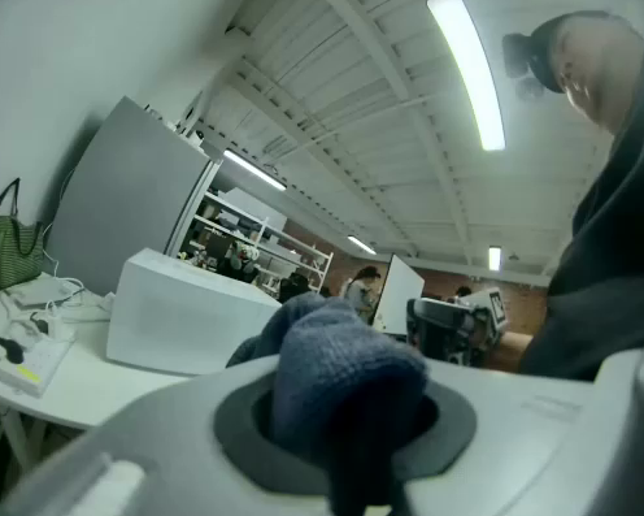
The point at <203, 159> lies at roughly 0.739 m from the camera.
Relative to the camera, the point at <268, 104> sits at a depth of 1.846 m.
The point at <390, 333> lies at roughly 2.061 m from the camera.
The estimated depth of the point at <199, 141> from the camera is 0.828 m.
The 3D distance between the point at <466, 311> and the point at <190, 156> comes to 1.022 m.
